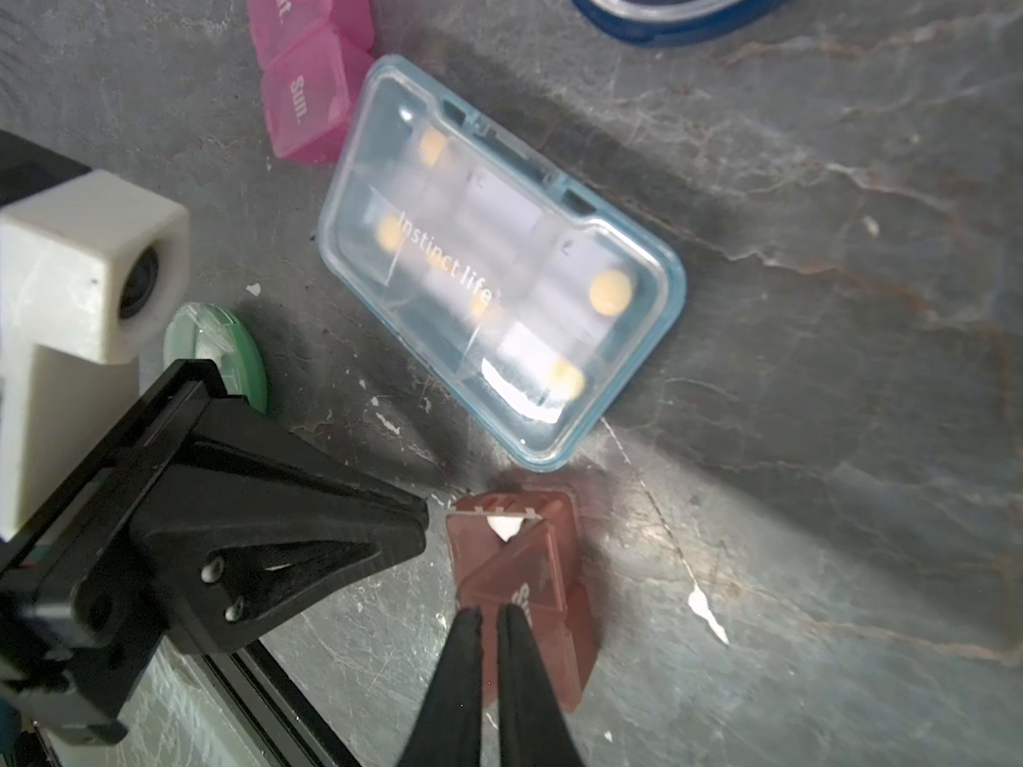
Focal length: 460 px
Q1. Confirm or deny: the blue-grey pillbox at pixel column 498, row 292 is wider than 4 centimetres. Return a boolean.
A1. True

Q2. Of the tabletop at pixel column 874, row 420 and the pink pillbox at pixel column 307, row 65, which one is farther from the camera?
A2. The pink pillbox.

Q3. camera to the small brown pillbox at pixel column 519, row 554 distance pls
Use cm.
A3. Approximately 13.5 centimetres.

